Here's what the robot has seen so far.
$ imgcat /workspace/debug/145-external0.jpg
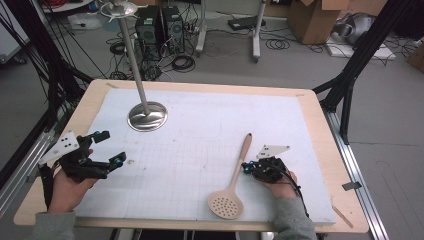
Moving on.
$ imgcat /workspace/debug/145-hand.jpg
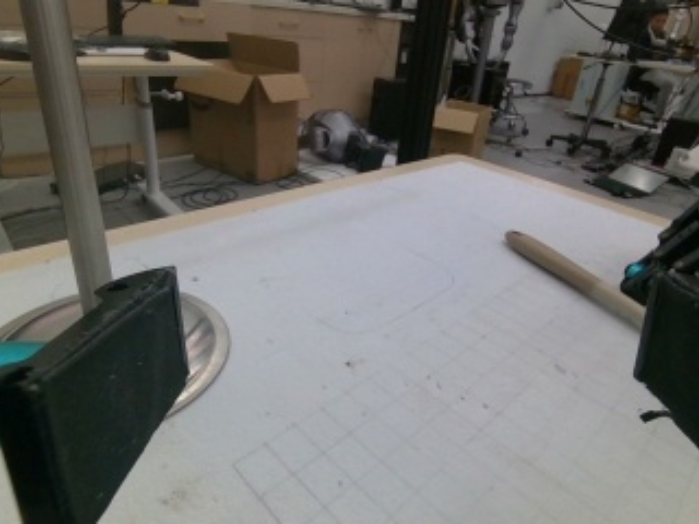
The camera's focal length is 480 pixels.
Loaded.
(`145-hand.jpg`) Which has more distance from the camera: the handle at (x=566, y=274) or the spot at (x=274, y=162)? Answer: spot at (x=274, y=162)
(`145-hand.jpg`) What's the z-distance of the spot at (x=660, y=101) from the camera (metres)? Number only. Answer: 3.61
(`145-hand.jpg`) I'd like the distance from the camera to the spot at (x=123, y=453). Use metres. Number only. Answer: 0.07
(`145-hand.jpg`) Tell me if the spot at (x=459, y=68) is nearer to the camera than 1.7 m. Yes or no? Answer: No.
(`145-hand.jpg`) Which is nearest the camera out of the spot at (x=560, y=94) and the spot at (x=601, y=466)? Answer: spot at (x=601, y=466)
